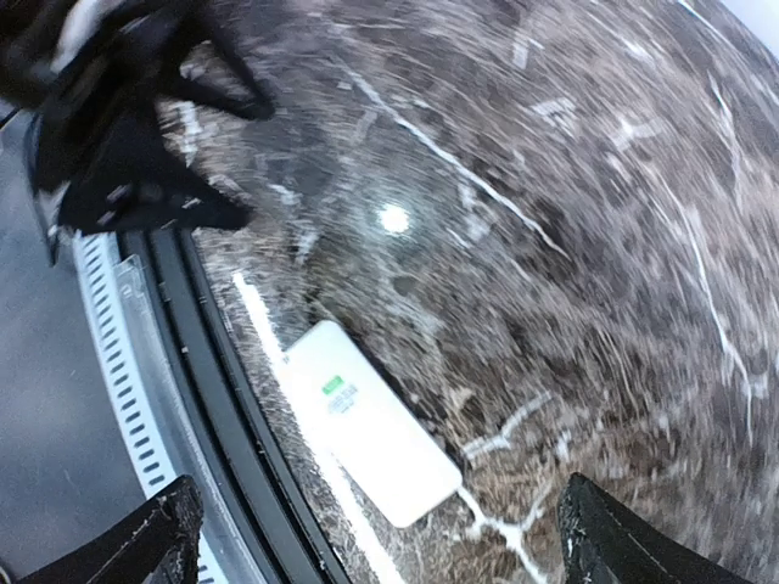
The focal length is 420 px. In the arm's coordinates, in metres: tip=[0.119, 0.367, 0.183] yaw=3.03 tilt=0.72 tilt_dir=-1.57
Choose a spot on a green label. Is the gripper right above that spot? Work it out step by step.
Green label: at (336, 382)
Going straight down, the gripper lands at: (406, 446)
Error right in the image: about -0.043 m
Error up in the image: about 0.040 m
Image right, in the arm's axes = (cos(yaw), sin(yaw)) = (cos(3.03), sin(3.03)) = (-0.994, 0.111)
Image up, in the arm's axes = (-sin(yaw), cos(yaw)) = (-0.111, -0.994)
Move = error right * image right + error up * image up = -0.043 * (-0.994, 0.111) + 0.040 * (-0.111, -0.994) = (0.038, -0.045) m
New position = tip + move = (0.119, 0.367) + (0.038, -0.045) = (0.157, 0.322) m
Distance to move = sqrt(0.038^2 + (-0.045)^2) = 0.059 m
Lined up (within 0.02 m)? 0.059 >= 0.02, so no
